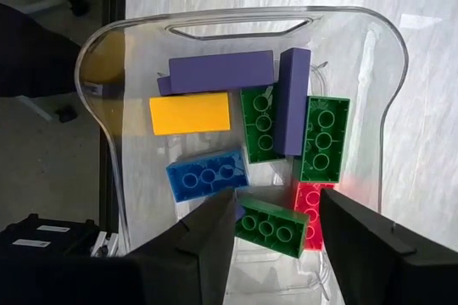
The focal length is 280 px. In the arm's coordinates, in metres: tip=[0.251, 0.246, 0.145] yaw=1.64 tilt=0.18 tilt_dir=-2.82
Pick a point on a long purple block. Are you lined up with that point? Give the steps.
Long purple block: at (295, 59)
Where the gripper would land: (272, 149)
Gap right in the picture ≈ 0.015 m
Gap up in the picture ≈ 0.068 m
Picture right, in the arm's axes = (cos(yaw), sin(yaw)) = (cos(1.64), sin(1.64)) = (-0.069, 0.998)
Picture up, in the arm's axes = (-sin(yaw), cos(yaw)) = (-0.998, -0.069)
Move = gap right · picture right + gap up · picture up = 0.015 · (-0.069, 0.998) + 0.068 · (-0.998, -0.069) = (-0.069, 0.010) m
Target = tip + move = (0.251, 0.246) + (-0.069, 0.010) = (0.182, 0.256) m
Length of the move = √((-0.069)² + 0.010²) = 0.070 m
Lined up (within 0.02 m)? 0.070 ≥ 0.02, so no
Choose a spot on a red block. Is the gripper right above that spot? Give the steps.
Red block: at (306, 197)
Where the gripper would land: (272, 149)
Gap right in the picture ≈ 0.029 m
Gap up in the picture ≈ -0.041 m
Picture right, in the arm's axes = (cos(yaw), sin(yaw)) = (cos(1.64), sin(1.64)) = (-0.069, 0.998)
Picture up, in the arm's axes = (-sin(yaw), cos(yaw)) = (-0.998, -0.069)
Move = gap right · picture right + gap up · picture up = 0.029 · (-0.069, 0.998) + (-0.041) · (-0.998, -0.069) = (0.039, 0.032) m
Target = tip + move = (0.251, 0.246) + (0.039, 0.032) = (0.290, 0.278) m
Length of the move = √(0.039² + 0.032²) = 0.050 m
Lined up (within 0.02 m)? 0.050 ≥ 0.02, so no
